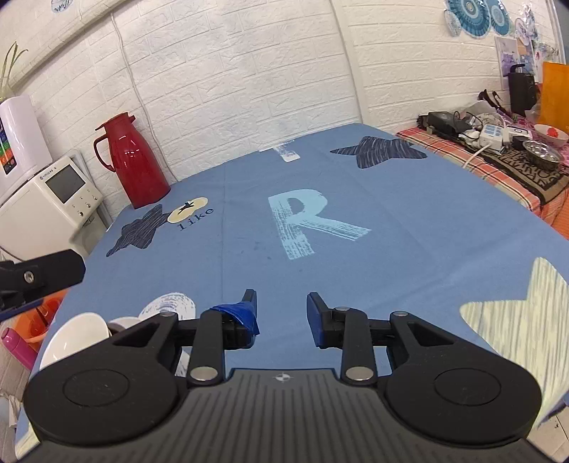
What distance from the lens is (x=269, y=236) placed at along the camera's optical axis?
40.8 centimetres

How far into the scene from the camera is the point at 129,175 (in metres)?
0.689

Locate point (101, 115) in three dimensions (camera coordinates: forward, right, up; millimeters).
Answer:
(670, -613, 387)

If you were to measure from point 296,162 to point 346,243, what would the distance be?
0.360m

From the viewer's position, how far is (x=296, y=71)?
0.735 meters

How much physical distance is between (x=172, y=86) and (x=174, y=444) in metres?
0.882

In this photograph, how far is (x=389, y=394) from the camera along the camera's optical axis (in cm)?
4.8

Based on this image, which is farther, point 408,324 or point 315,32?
point 315,32

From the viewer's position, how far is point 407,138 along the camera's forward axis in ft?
2.702

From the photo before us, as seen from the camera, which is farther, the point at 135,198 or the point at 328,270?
the point at 135,198

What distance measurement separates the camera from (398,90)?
0.809m

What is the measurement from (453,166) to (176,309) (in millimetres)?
535

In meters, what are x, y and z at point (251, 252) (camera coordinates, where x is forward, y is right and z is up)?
(0.387, -0.048, -0.031)

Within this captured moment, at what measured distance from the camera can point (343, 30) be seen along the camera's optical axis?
2.206 feet

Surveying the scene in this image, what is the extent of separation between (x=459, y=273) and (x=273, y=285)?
220mm

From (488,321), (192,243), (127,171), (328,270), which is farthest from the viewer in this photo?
(127,171)

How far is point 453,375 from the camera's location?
4.9 cm

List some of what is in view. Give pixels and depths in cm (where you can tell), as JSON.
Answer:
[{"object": "white appliance", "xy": [50, 200]}, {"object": "cluttered side table", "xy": [498, 142], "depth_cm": 59.1}, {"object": "blue tablecloth", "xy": [408, 227], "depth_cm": 33.1}, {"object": "stacked white bowl", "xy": [77, 336], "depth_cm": 19.6}]
